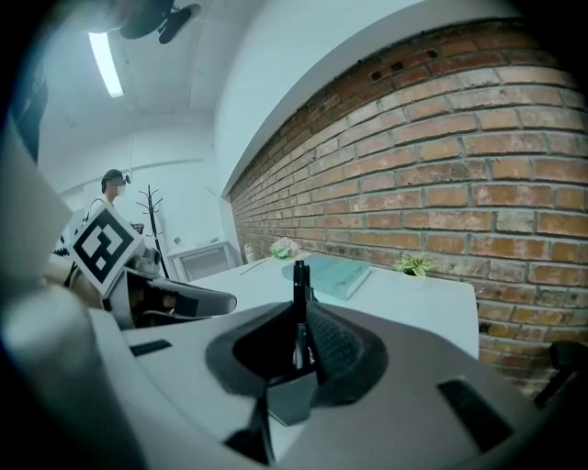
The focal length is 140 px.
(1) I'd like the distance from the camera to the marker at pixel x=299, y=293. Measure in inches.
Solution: about 4.7 in
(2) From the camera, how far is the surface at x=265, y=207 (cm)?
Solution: about 105.7 cm
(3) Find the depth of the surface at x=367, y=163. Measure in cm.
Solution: about 38.7 cm
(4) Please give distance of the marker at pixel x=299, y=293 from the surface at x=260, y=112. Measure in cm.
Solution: about 82.9 cm
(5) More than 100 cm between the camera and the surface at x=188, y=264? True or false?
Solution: true
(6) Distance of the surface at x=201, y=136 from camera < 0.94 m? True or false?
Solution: false
